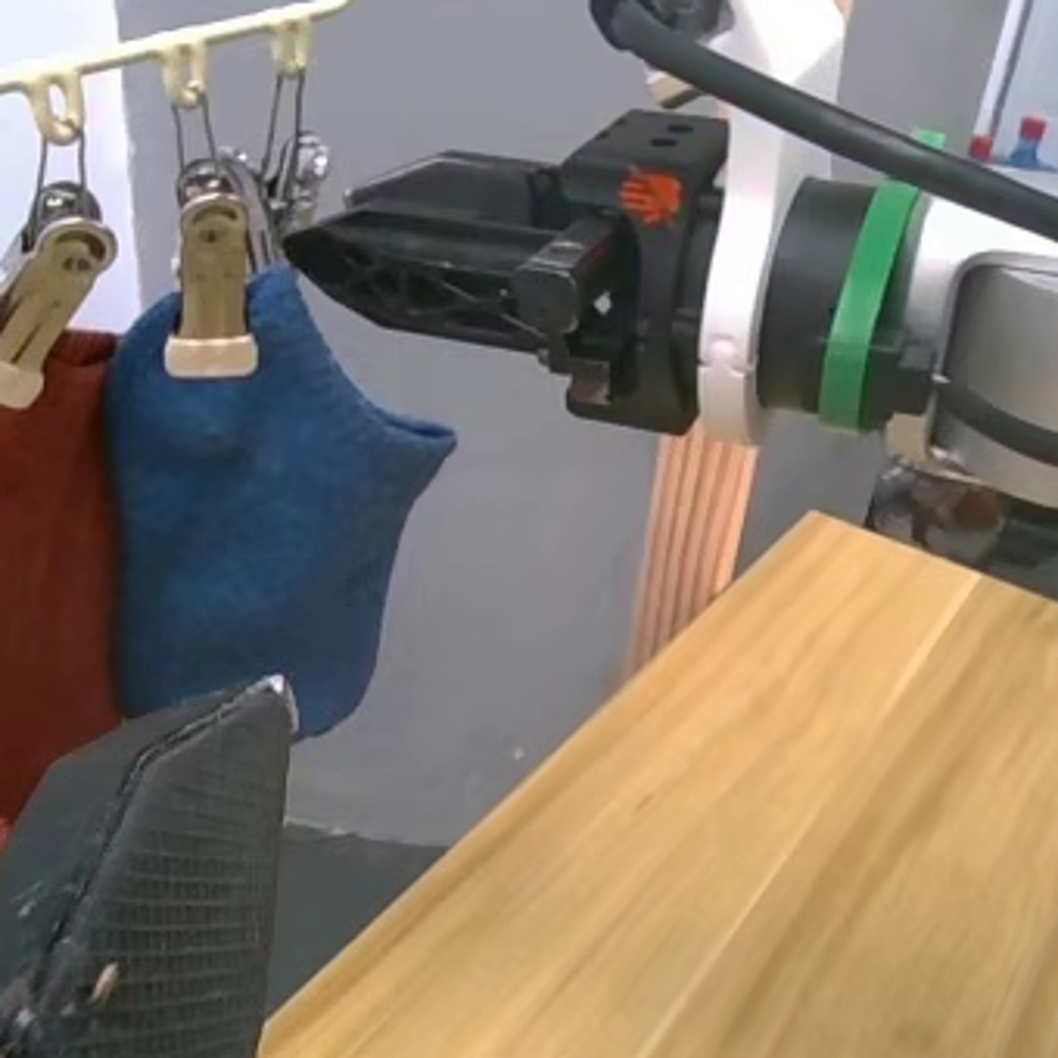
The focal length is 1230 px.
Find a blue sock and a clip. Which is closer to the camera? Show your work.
Blue sock: pixel (266, 490), depth ≈ 28.9 cm
Clip: pixel (210, 343), depth ≈ 25.2 cm
Compare the depths: 25.2 < 28.9
Answer: clip
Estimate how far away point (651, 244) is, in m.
0.25
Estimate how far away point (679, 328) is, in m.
0.26
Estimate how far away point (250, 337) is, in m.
0.26
